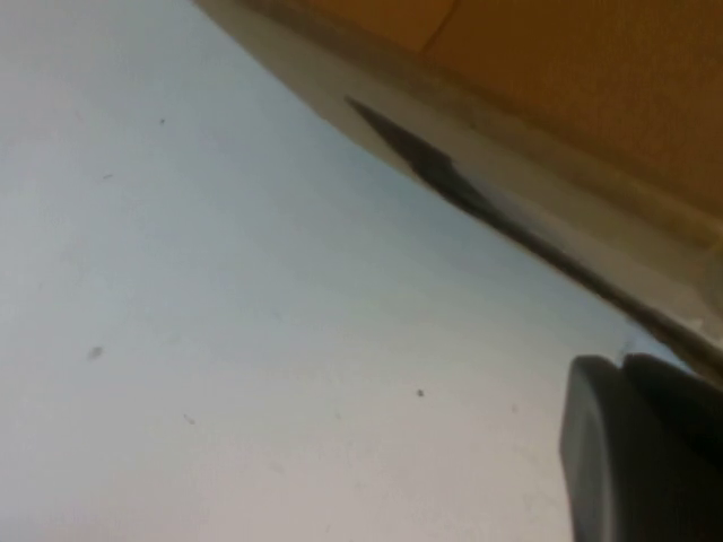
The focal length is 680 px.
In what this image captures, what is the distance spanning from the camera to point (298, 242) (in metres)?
0.410

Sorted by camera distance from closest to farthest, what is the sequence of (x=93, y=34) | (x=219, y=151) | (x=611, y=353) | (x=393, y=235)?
(x=611, y=353), (x=393, y=235), (x=219, y=151), (x=93, y=34)

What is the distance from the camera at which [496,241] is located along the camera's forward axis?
37.8 cm

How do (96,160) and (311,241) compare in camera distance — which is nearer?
(311,241)

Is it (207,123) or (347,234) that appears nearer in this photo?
(347,234)

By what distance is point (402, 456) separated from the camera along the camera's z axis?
0.355 meters

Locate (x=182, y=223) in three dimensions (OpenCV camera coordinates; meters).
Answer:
(-0.108, -0.036, 0.436)

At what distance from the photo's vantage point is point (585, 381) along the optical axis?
0.101 metres

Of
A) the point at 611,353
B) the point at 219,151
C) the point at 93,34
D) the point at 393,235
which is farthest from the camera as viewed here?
the point at 93,34

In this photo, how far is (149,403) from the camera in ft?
1.322

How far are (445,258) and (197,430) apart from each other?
17.2cm

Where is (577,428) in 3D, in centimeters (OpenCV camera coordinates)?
(3.6, 2.4, 10.9)

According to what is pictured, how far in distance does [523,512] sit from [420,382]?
0.264ft

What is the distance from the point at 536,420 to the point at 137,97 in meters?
0.340

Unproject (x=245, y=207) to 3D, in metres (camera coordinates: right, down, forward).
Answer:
(-0.067, -0.045, 0.427)

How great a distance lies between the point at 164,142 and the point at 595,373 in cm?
40.7

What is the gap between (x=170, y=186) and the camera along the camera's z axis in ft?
1.468

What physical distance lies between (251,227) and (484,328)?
156 mm

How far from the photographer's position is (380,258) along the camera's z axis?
39.3 centimetres

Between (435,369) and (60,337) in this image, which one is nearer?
(435,369)

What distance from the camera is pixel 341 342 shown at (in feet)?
1.256

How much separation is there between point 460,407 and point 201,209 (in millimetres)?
205

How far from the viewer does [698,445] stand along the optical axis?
7.4 cm
